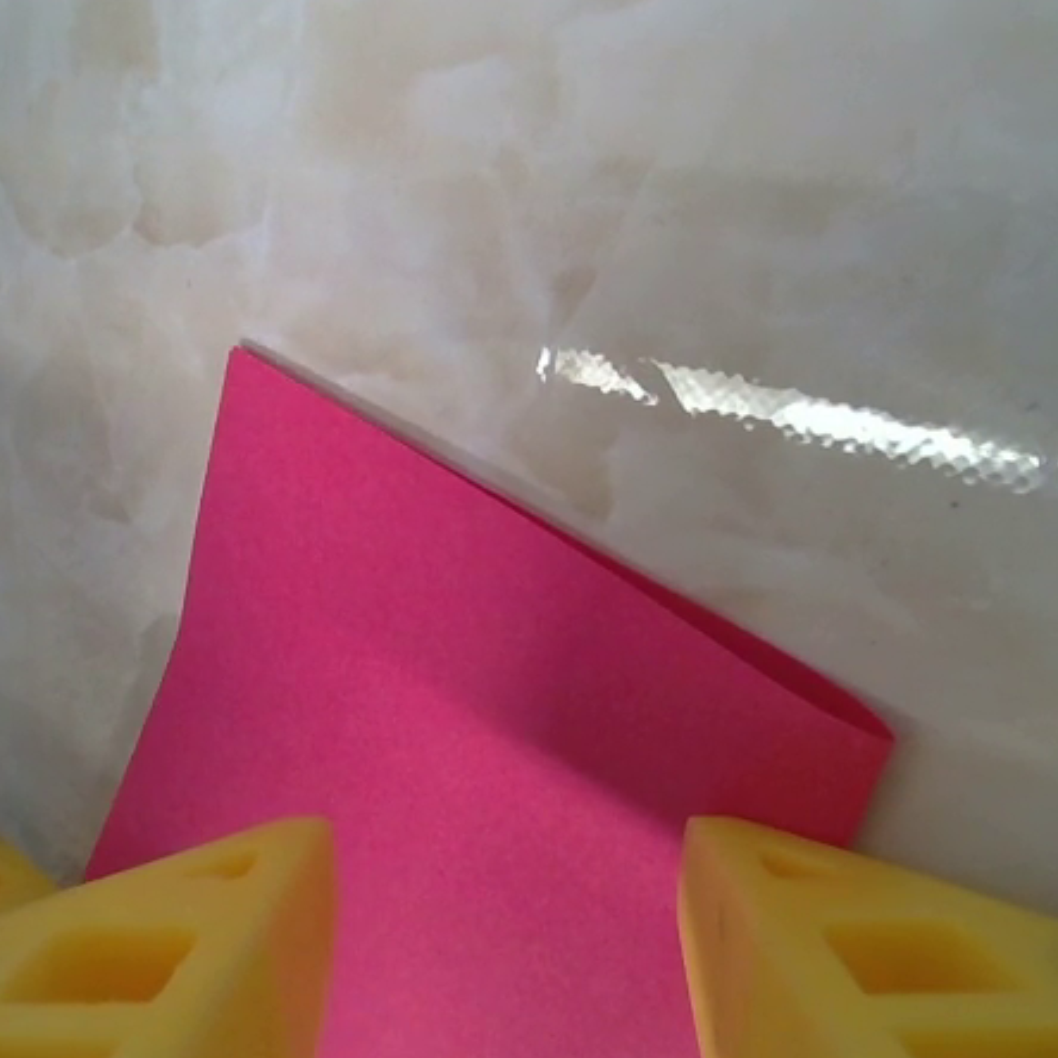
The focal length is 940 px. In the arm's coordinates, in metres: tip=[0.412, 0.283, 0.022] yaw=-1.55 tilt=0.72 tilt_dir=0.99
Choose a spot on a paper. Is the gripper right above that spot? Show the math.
Paper: at (461, 668)
Going straight down, the gripper lands at: (569, 826)
Error right in the image: about -0.014 m
Error up in the image: about 0.015 m
Image right, in the arm's axes = (cos(yaw), sin(yaw)) = (cos(-1.55), sin(-1.55)) = (0.021, -1.000)
Image up, in the arm's axes = (-sin(yaw), cos(yaw)) = (1.000, 0.021)
Move = error right * image right + error up * image up = -0.014 * (0.021, -1.000) + 0.015 * (1.000, 0.021) = (0.015, 0.014) m
Goal = tip + move = (0.412, 0.283) + (0.015, 0.014) = (0.427, 0.297) m
Distance to move = sqrt(0.015^2 + 0.014^2) = 0.021 m
Lined up (within 0.02 m)? 0.021 >= 0.02, so no
